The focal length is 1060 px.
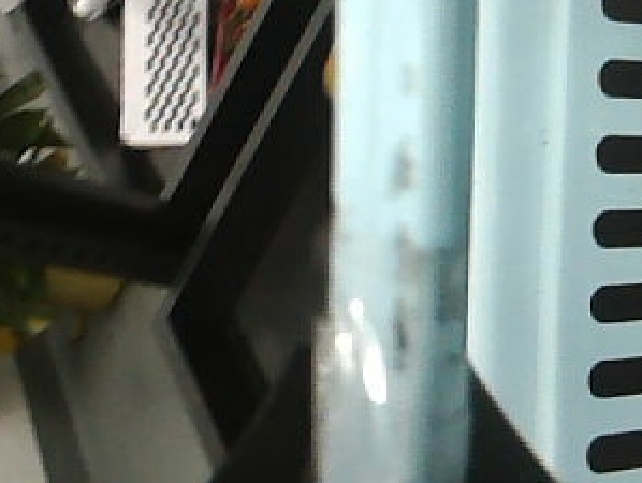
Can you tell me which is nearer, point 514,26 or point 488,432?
point 488,432

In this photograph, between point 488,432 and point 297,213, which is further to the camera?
point 297,213

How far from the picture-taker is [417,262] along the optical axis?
0.267 feet

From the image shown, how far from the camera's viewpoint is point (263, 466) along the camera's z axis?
9.3 centimetres

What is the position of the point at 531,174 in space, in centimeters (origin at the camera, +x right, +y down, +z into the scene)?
(4.4, -1.4, 22.3)

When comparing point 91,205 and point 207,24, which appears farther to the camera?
point 207,24

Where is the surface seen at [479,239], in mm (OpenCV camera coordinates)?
(34, 0, 225)

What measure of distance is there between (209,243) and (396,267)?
0.979 m

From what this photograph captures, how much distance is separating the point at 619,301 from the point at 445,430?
0.162m

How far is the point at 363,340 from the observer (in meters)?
0.082

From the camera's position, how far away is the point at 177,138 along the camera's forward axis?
1.276m

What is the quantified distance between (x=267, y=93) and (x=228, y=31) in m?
0.135

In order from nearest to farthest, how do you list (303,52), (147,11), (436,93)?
(436,93) → (303,52) → (147,11)

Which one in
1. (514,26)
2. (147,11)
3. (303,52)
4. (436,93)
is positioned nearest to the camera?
(436,93)

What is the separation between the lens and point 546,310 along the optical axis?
228 mm

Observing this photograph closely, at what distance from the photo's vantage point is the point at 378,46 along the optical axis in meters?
0.080

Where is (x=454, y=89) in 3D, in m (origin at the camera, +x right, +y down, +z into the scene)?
(0.010, -0.012, 0.080)

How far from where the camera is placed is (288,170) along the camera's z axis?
1.051m

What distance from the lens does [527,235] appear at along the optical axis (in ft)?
0.736

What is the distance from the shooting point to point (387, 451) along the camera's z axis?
82 millimetres

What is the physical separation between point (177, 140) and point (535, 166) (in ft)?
3.544

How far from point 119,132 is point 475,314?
122.5cm
